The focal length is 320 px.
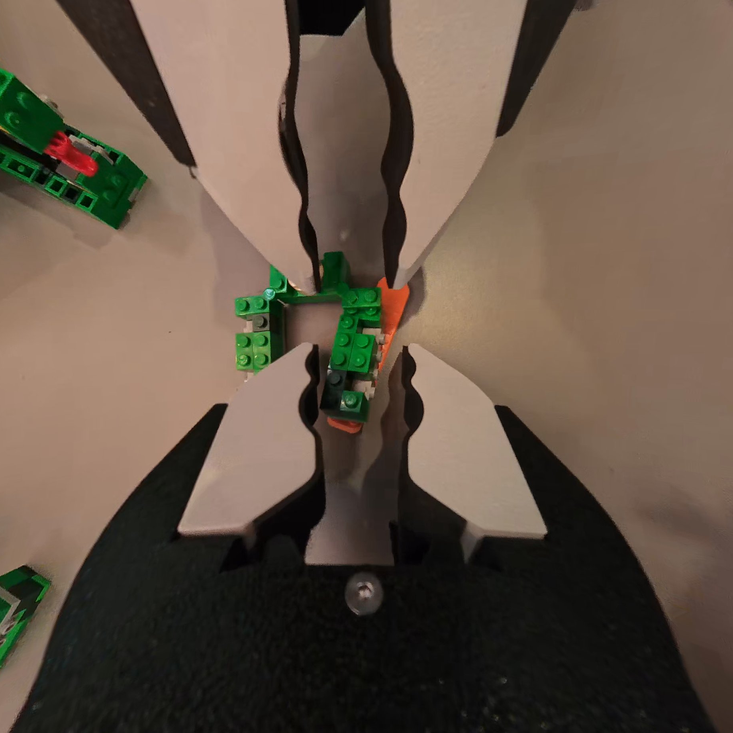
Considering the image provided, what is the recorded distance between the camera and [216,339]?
0.154 metres

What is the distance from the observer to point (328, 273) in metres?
0.134

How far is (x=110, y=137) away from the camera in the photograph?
0.167 metres

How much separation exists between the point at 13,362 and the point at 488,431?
0.219 meters

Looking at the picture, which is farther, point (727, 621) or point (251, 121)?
point (727, 621)

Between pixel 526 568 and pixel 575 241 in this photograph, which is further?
pixel 575 241

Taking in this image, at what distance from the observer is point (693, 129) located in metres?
0.157

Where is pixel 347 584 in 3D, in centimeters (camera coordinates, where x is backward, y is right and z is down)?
(-5.0, -0.3, 3.5)

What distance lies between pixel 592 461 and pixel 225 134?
176mm

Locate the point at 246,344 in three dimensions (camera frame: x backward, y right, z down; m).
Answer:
(-0.137, -0.051, -0.009)

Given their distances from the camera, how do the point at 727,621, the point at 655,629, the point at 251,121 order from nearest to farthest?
the point at 655,629, the point at 251,121, the point at 727,621

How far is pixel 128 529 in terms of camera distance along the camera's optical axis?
0.061 metres

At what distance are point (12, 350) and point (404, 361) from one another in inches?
7.62

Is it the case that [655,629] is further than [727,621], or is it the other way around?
[727,621]

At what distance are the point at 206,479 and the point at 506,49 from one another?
10.9 centimetres

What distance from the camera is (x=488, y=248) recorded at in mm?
155

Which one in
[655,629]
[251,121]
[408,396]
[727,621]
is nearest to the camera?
[655,629]

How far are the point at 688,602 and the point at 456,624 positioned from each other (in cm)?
16.3

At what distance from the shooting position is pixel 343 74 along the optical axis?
167mm

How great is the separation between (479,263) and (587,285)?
0.165 ft

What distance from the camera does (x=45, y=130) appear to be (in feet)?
0.388

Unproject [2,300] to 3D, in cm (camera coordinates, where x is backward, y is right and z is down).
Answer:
(-16.0, -18.4, -3.3)

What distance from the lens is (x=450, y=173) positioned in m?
0.084
